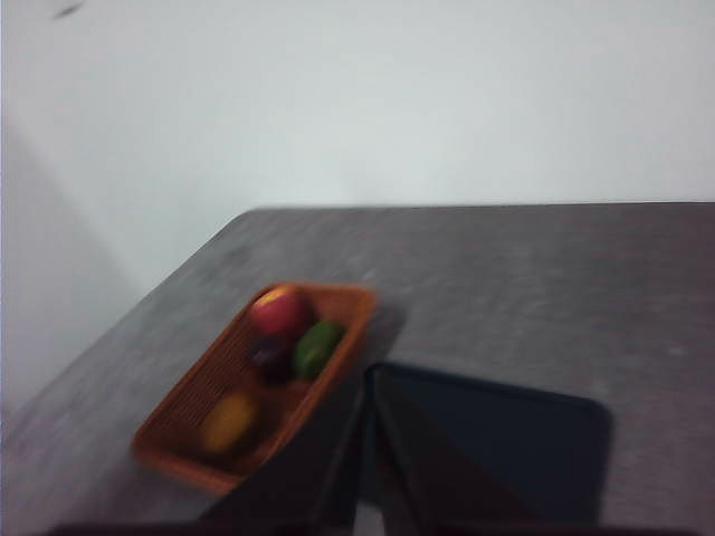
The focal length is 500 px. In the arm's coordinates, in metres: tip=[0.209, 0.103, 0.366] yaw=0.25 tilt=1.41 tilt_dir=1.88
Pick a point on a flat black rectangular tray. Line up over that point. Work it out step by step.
Flat black rectangular tray: pixel (503, 437)
Where the gripper would land: below the picture
Gap right in the picture ≈ 0.029 m
Gap up in the picture ≈ 0.242 m
Picture right, in the arm's axes = (cos(yaw), sin(yaw)) = (cos(0.25), sin(0.25)) = (0.969, 0.247)
Picture up, in the arm's axes = (-sin(yaw), cos(yaw)) = (-0.247, 0.969)
Move = gap right × picture right + gap up × picture up = 0.029 × (0.969, 0.247) + 0.242 × (-0.247, 0.969) = (-0.032, 0.242) m
Goal = tip + move = (0.209, 0.103) + (-0.032, 0.242) = (0.177, 0.345) m
Distance to move = √((-0.032)² + 0.242²) = 0.244 m
Lined up already (within 0.02 m)? 0.244 ≥ 0.02, so no
